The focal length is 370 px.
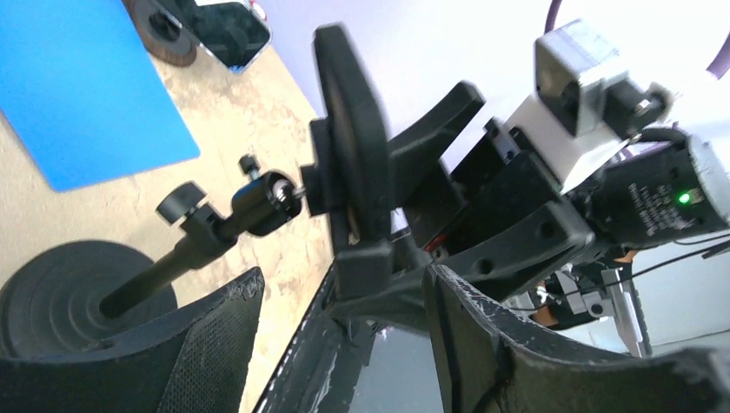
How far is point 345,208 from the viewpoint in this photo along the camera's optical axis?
0.171 m

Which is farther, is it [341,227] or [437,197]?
[437,197]

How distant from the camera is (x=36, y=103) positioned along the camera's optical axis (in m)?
0.299

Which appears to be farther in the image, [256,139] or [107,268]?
[256,139]

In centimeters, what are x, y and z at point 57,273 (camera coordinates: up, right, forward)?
(-4.5, -20.5, 25.0)

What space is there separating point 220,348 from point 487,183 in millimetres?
182

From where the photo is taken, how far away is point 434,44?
2.237ft

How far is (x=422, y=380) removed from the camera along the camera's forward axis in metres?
0.627

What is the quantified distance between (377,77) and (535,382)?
72.1cm

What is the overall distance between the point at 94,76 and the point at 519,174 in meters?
0.381

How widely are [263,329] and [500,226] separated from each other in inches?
11.57

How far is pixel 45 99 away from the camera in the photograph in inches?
12.04

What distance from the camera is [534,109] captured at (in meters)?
0.205

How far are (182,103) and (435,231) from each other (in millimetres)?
353

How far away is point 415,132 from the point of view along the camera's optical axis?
0.759 ft

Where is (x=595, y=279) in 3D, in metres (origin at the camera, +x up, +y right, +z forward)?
(-0.136, 0.432, 0.685)

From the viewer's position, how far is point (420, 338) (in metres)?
0.686

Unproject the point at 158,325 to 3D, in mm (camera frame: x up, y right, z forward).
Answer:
(-28, -49, 89)

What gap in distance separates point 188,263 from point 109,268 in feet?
0.344

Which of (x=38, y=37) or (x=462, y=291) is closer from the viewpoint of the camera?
(x=462, y=291)

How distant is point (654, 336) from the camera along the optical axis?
2.539 meters

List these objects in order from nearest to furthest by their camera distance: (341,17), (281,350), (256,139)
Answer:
(281,350) → (256,139) → (341,17)

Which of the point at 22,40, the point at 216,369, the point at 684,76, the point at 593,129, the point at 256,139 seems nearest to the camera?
the point at 216,369
